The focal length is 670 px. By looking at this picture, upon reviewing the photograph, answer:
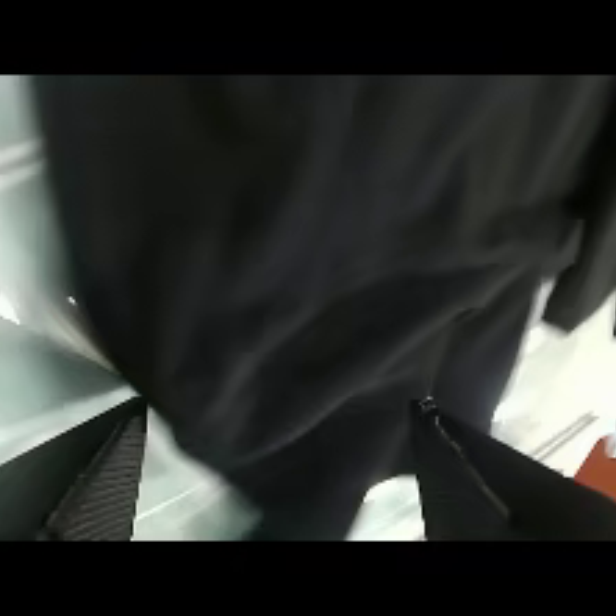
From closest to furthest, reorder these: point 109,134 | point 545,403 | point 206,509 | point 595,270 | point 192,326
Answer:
point 109,134, point 192,326, point 206,509, point 595,270, point 545,403

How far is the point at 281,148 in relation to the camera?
0.544 ft

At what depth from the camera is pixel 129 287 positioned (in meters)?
0.154

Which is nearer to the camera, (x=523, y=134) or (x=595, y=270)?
(x=523, y=134)

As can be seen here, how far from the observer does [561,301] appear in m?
0.355

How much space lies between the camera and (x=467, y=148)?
8.79 inches

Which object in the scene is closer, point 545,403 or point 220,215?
point 220,215

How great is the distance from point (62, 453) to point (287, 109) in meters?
0.102

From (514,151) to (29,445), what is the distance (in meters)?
0.192

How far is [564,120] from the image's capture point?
263mm

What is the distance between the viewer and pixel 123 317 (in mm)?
158

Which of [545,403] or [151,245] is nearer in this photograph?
[151,245]

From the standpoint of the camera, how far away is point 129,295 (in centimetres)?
15.6

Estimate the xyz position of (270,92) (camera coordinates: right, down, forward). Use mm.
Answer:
(-9, -50, 155)

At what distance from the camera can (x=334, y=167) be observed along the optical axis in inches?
7.23

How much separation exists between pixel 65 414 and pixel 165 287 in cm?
4.0

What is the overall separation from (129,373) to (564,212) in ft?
0.715

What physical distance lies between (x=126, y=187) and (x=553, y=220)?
213 mm

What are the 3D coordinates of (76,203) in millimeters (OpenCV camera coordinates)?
(-47, -21, 133)

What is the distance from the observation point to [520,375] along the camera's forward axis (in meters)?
0.428

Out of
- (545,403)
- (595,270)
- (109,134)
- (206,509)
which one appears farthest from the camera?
(545,403)

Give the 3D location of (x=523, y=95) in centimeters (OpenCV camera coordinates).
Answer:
(7.4, -7.3, 23.3)
